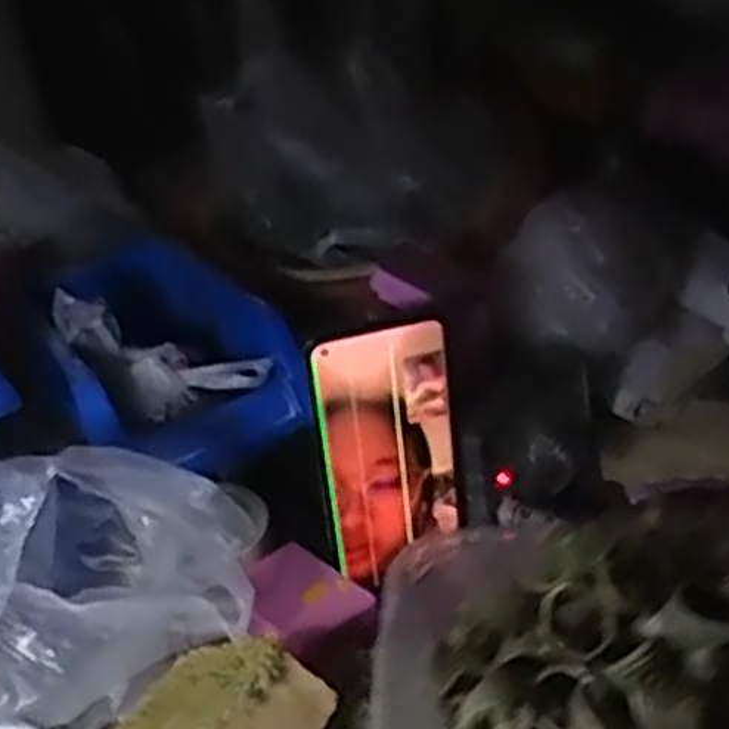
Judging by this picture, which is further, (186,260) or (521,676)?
(186,260)

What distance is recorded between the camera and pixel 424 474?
575mm

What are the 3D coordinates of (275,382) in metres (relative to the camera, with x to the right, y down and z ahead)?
(-0.050, 0.011, 0.609)

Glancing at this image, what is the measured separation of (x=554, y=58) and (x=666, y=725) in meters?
0.929

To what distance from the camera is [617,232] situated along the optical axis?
648 millimetres

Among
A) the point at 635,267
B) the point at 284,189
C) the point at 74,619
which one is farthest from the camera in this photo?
the point at 284,189

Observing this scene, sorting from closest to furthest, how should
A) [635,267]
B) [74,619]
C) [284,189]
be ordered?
[74,619]
[635,267]
[284,189]

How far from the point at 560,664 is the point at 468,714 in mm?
33

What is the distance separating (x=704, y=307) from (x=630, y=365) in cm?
6.3

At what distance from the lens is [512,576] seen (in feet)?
1.139

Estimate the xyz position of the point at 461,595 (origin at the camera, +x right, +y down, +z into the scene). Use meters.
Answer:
(0.032, 0.077, 0.354)

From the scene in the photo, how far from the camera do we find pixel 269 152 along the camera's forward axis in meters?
0.727

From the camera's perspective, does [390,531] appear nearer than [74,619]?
No

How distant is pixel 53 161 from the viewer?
762 mm

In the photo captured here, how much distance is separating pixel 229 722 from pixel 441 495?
0.672 feet

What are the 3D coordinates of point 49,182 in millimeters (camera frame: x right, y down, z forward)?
(-215, -123, 748)

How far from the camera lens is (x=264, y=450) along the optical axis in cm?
61.4

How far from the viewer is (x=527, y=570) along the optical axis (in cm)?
34.5

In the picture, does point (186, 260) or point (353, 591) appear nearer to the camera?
point (353, 591)

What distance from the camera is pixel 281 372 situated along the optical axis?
1.993ft

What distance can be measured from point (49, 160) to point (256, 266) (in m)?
0.161

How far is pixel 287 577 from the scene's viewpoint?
0.564m

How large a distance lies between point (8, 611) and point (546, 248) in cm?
34.7
